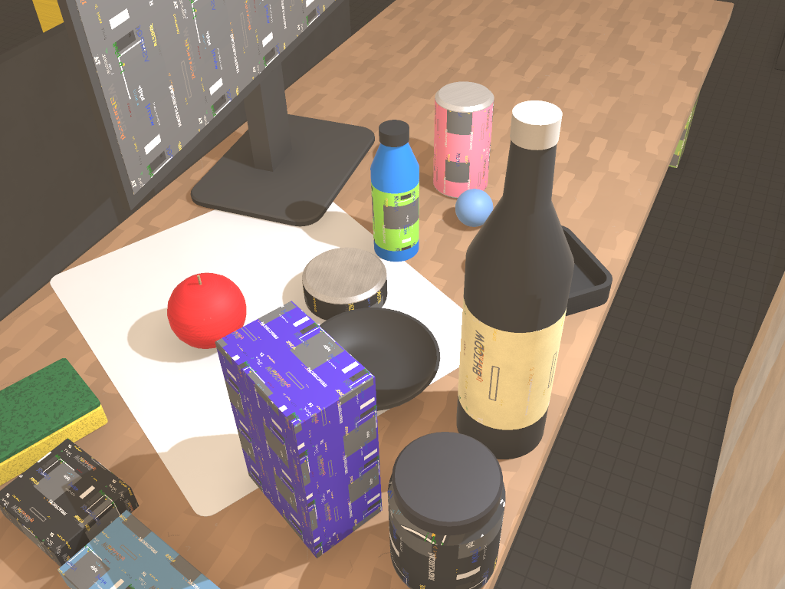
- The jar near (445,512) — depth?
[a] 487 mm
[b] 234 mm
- a
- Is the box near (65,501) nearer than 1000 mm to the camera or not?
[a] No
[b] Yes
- b
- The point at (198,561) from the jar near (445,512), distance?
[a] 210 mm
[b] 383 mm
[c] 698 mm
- a
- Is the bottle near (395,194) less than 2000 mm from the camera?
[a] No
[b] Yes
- b
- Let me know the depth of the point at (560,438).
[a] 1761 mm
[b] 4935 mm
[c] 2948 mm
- a
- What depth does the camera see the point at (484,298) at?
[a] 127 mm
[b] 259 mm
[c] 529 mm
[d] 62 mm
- c
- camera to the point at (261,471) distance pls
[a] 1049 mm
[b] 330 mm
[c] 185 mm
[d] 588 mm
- d
